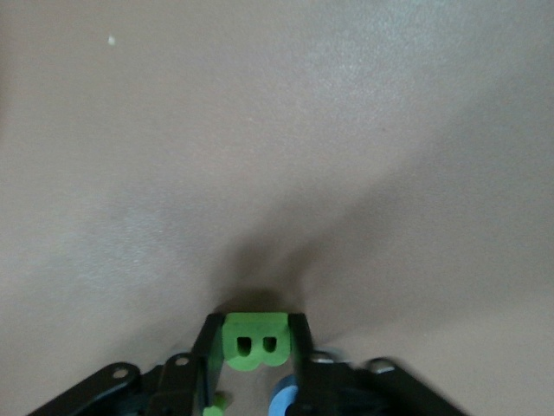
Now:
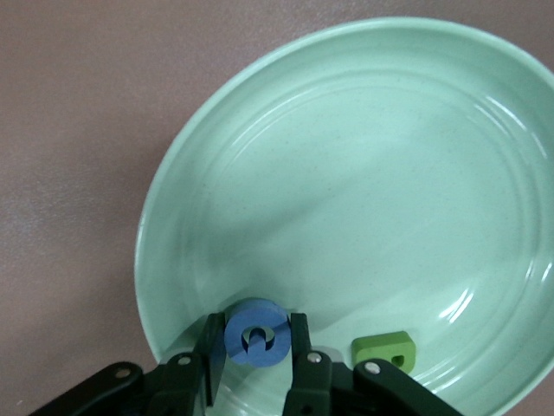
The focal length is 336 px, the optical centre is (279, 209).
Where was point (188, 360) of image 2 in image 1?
on the gripper
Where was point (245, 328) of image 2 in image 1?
moved
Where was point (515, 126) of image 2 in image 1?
out of view
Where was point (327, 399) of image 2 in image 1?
on the gripper
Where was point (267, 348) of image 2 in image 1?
moved
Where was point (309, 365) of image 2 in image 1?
on the gripper
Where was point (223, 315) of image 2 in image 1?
on the gripper
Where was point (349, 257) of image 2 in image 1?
out of view
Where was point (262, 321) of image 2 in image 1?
moved
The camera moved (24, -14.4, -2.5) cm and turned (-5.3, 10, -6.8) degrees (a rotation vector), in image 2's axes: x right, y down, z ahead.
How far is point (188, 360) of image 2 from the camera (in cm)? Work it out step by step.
Match in image 1: it moves with the camera, so can't triangulate
Depth ≈ 11.6 cm
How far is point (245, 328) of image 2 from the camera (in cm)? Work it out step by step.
Match in image 1: it moved, so can't triangulate
Depth ≈ 14.5 cm
